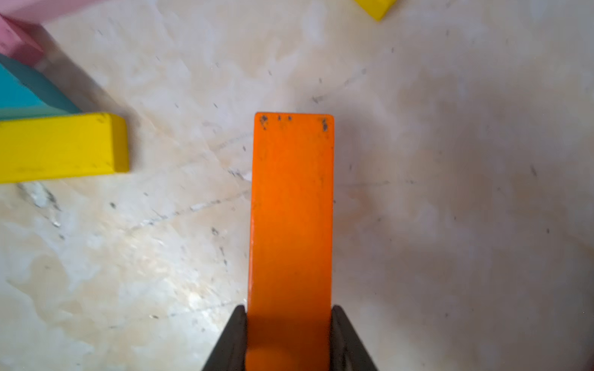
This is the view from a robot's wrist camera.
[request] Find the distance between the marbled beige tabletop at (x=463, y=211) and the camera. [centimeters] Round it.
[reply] 16cm
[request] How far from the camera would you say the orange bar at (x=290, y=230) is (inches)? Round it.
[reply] 4in
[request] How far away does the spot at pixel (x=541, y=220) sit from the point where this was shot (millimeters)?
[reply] 170mm
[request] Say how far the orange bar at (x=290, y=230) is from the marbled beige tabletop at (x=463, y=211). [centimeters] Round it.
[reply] 13cm
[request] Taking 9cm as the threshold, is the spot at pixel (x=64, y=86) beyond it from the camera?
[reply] yes
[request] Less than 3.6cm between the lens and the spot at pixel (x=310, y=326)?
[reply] no
